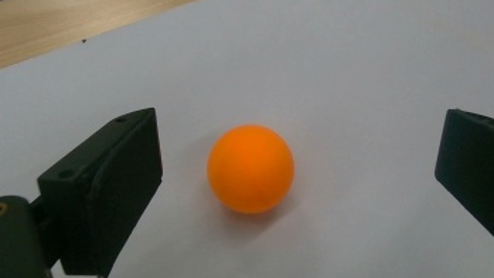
A gripper closing on the small orange plastic ball at pixel (249,168) needs an opening of about 3.9 cm.
Looking through the camera, the white table sheet at pixel (363,54) is about 23.0 cm away.
